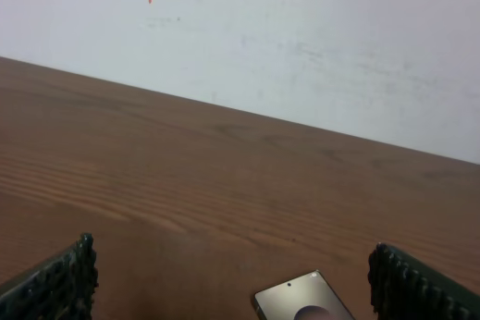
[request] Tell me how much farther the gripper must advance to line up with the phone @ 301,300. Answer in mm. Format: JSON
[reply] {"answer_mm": 112}
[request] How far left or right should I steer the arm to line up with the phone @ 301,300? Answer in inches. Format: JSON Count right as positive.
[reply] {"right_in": 2}
